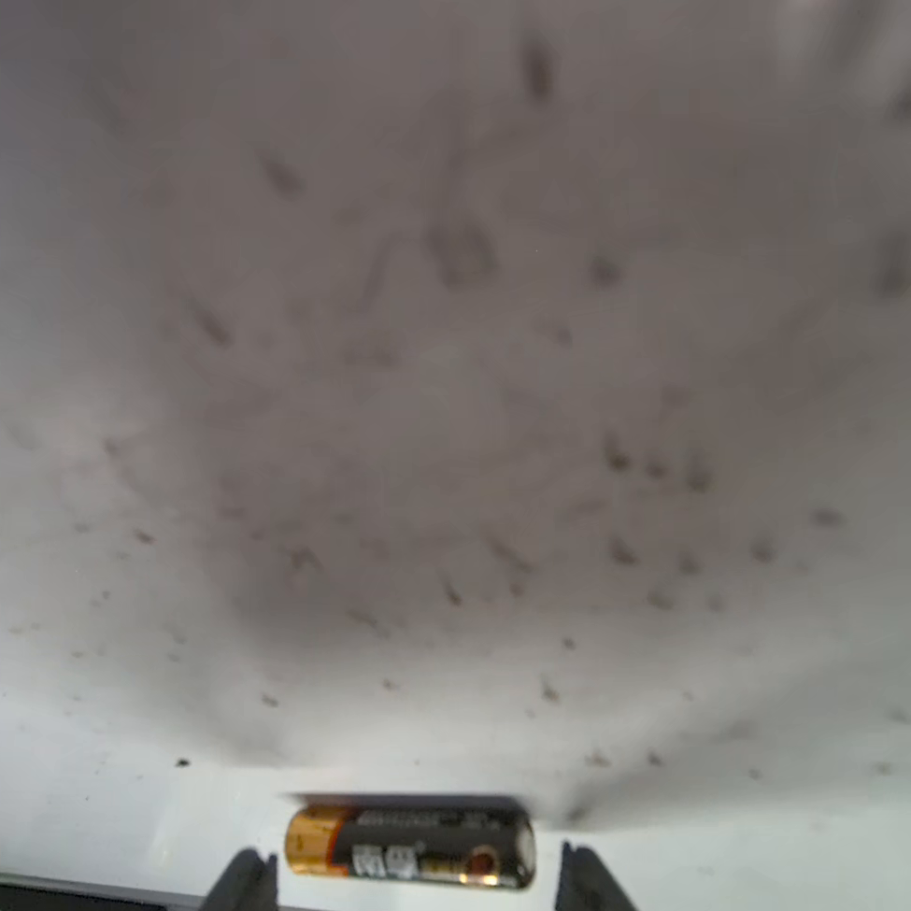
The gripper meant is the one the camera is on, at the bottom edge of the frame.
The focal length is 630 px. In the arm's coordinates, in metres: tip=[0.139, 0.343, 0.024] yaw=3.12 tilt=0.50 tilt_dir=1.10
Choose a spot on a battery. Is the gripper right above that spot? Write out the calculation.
Battery: at (408, 848)
Going straight down, the gripper lands at: (414, 854)
Offset right in the image ≈ -0.001 m
Offset up in the image ≈ -0.001 m
Image right, in the arm's axes = (cos(yaw), sin(yaw)) = (cos(3.12), sin(3.12)) = (-1.000, 0.022)
Image up, in the arm's axes = (-sin(yaw), cos(yaw)) = (-0.022, -1.000)
Move = offset right × image right + offset up × image up = -0.001 × (-1.000, 0.022) + (-0.001) × (-0.022, -1.000) = (0.001, 0.001) m
Target = tip + move = (0.139, 0.343) + (0.001, 0.001) = (0.140, 0.344) m
Length of the move = √(0.001² + 0.001²) = 0.001 m
Lined up (within 0.02 m)? 0.001 < 0.02, so yes
